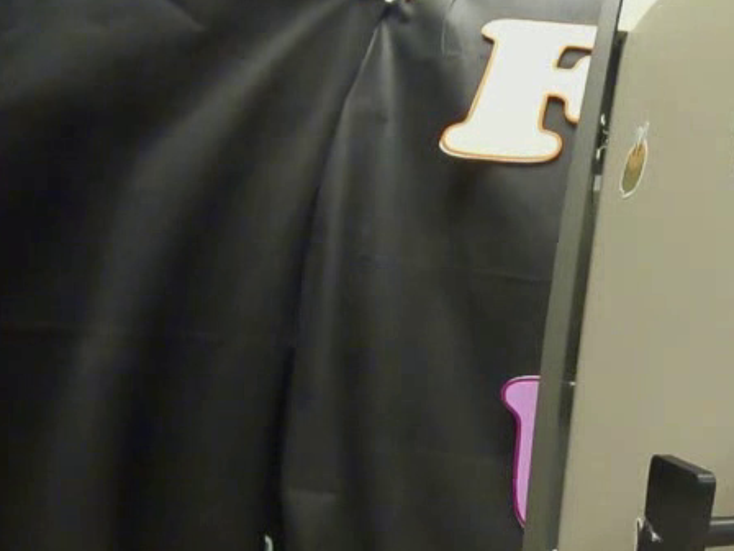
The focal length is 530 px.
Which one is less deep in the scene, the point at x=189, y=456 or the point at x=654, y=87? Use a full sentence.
From the camera's viewpoint, the closer of the point at x=189, y=456 and the point at x=654, y=87 is the point at x=654, y=87.

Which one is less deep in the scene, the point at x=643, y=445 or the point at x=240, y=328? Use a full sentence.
From the camera's viewpoint, the closer of the point at x=643, y=445 and the point at x=240, y=328 is the point at x=643, y=445.

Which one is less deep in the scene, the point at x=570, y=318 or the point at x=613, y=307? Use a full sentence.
From the camera's viewpoint, the closer of the point at x=570, y=318 and the point at x=613, y=307 is the point at x=613, y=307.

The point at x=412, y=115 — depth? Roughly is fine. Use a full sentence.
The point at x=412, y=115 sits 766 millimeters from the camera.

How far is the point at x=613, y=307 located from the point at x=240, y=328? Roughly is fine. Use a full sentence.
From the point at x=613, y=307 to the point at x=240, y=328 it is 455 millimeters.

